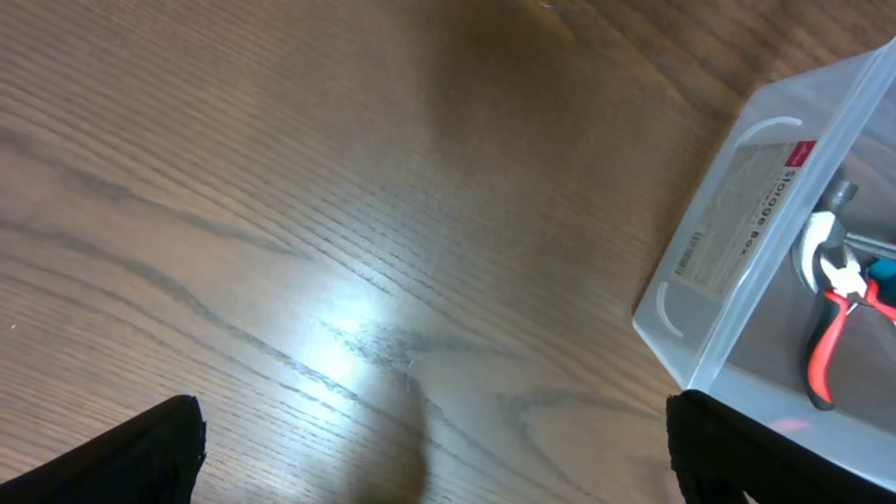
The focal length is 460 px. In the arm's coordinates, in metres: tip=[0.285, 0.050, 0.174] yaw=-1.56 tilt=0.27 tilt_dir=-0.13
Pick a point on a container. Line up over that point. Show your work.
Container: at (725, 312)
Going straight down, the gripper lands at: (438, 250)
Gap right in the picture ≈ 0.121 m
Gap up in the picture ≈ -0.008 m
Picture right, in the arm's axes = (cos(yaw), sin(yaw)) = (cos(-1.56), sin(-1.56)) = (0.011, -1.000)
Picture up, in the arm's axes = (-sin(yaw), cos(yaw)) = (1.000, 0.011)
Move = gap right * picture right + gap up * picture up = 0.121 * (0.011, -1.000) + (-0.008) * (1.000, 0.011) = (-0.007, -0.121) m
Goal = tip + move = (0.285, 0.050) + (-0.007, -0.121) = (0.278, -0.071) m
Length of the move = sqrt((-0.007)^2 + (-0.121)^2) = 0.121 m
Lined up before moving (within 0.02 m)? 0.121 >= 0.02, so no
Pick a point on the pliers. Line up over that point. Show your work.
Pliers: at (847, 289)
Going straight down, the gripper lands at: (438, 250)
Gap right in the picture ≈ 0.249 m
Gap up in the picture ≈ -0.020 m
Picture right, in the arm's axes = (cos(yaw), sin(yaw)) = (cos(-1.56), sin(-1.56)) = (0.011, -1.000)
Picture up, in the arm's axes = (-sin(yaw), cos(yaw)) = (1.000, 0.011)
Move = gap right * picture right + gap up * picture up = 0.249 * (0.011, -1.000) + (-0.020) * (1.000, 0.011) = (-0.017, -0.249) m
Goal = tip + move = (0.285, 0.050) + (-0.017, -0.249) = (0.268, -0.199) m
Length of the move = sqrt((-0.017)^2 + (-0.249)^2) = 0.250 m
Lined up before moving (within 0.02 m)? 0.250 >= 0.02, so no
